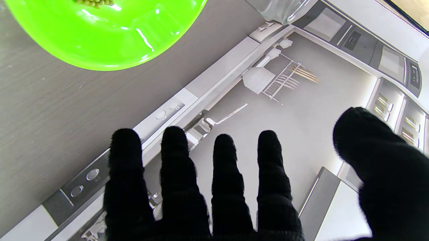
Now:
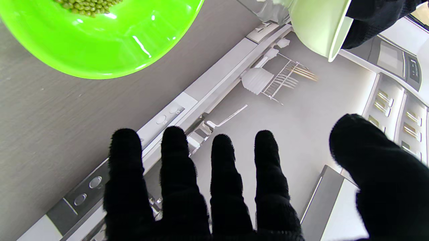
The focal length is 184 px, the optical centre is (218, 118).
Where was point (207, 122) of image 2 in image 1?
[207, 119]
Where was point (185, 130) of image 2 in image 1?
[184, 126]
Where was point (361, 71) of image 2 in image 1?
[362, 75]
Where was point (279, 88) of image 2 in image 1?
[279, 88]
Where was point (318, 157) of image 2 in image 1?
[316, 158]
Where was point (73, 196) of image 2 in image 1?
[69, 187]
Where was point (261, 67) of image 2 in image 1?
[262, 67]
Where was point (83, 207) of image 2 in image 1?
[80, 199]
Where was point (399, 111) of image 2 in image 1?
[398, 116]
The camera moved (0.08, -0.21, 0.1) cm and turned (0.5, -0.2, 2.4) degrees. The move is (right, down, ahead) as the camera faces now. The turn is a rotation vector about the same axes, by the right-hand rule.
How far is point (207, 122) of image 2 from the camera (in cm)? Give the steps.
In image 1: (207, 119)
Lens distortion: small
Without the rotation = (207, 119) rotated by (-0.5, 0.2, -2.4) degrees = (208, 121)
Disparity in x = 208 − 207 = 1 px, too small to triangulate
Depth ≈ 50.5 cm
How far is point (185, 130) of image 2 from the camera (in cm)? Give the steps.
In image 1: (184, 126)
Lens distortion: small
Without the rotation = (184, 126) rotated by (-0.5, 0.2, -2.4) degrees = (185, 129)
Disparity in y = 129 − 130 = -1 px, too small to triangulate
Depth ≈ 49.1 cm
